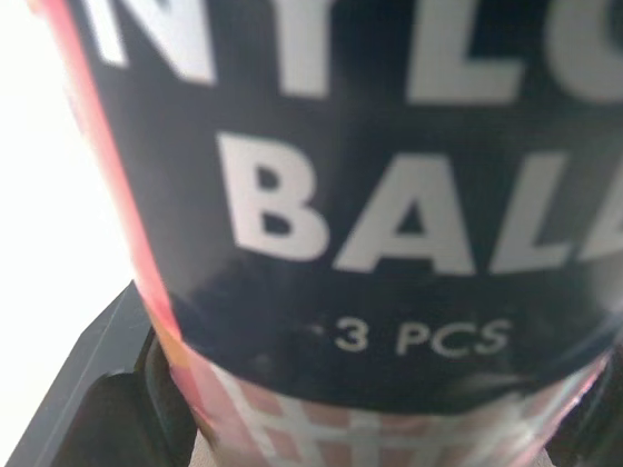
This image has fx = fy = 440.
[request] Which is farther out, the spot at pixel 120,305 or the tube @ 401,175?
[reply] the spot at pixel 120,305
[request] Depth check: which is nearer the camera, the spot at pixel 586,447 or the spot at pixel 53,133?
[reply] the spot at pixel 586,447
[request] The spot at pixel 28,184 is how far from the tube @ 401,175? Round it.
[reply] 20 centimeters
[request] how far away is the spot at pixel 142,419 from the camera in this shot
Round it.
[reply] 6 centimeters
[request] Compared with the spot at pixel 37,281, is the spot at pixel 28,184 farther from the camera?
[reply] yep
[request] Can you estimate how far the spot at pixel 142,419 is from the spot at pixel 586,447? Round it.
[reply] 6 centimeters
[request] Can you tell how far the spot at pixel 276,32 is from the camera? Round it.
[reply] 4 centimeters
